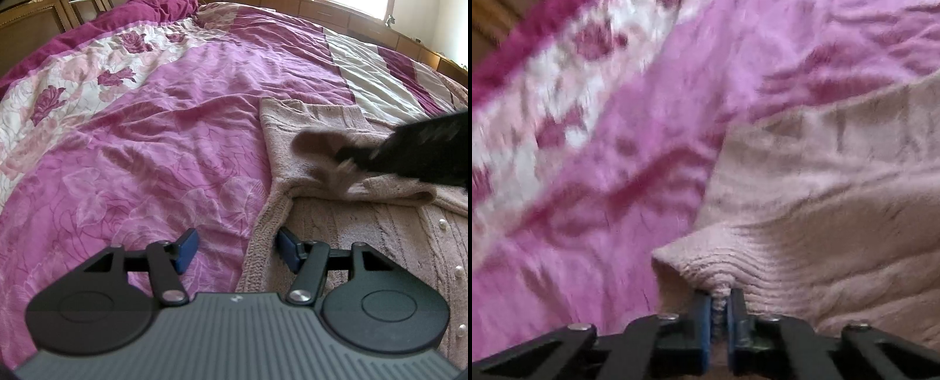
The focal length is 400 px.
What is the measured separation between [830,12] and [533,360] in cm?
46.6

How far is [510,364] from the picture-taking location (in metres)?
0.07

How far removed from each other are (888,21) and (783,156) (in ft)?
0.71

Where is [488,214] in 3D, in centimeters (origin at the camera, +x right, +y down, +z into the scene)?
(-27.3, 2.9, 45.2)

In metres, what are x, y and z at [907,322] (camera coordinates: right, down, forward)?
(0.076, 0.050, 0.134)

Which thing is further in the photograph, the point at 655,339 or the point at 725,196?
the point at 725,196

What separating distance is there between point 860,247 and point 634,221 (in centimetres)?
20.5

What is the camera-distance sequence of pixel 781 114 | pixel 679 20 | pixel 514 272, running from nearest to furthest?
pixel 781 114 → pixel 514 272 → pixel 679 20

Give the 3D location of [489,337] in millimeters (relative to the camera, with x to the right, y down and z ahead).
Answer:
(-190, 126, 297)

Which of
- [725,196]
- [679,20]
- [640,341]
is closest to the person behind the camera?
[640,341]

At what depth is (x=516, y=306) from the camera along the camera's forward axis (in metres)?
0.32

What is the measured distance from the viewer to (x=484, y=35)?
35.86 inches

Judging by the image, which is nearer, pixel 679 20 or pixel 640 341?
pixel 640 341

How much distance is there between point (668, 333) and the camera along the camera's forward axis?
97 millimetres

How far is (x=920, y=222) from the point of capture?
0.465 feet

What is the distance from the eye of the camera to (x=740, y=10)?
0.54 metres

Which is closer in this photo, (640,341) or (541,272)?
(640,341)

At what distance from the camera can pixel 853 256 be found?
0.16m

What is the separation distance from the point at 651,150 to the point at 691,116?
0.05 meters

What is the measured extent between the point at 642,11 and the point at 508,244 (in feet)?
1.89

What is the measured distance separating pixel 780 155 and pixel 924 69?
14.8 cm

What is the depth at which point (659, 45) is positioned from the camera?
598 mm

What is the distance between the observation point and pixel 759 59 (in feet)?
1.34
